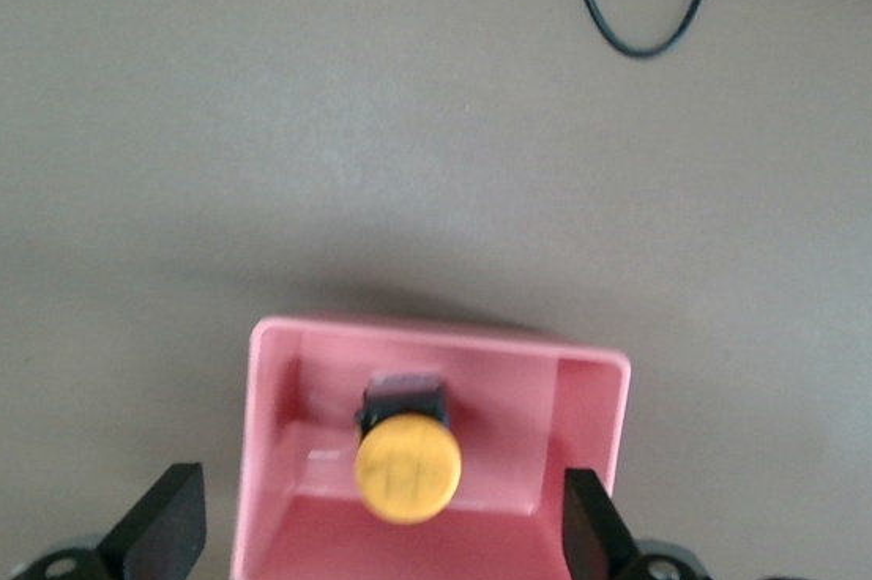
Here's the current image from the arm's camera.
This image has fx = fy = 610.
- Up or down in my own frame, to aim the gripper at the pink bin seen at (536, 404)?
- Move the gripper down.
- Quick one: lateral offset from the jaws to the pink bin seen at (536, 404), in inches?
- 2.6 inches right, approximately.
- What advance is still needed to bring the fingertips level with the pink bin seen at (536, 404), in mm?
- 138 millimeters ahead.
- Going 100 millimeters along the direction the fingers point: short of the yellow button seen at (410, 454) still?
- Nope
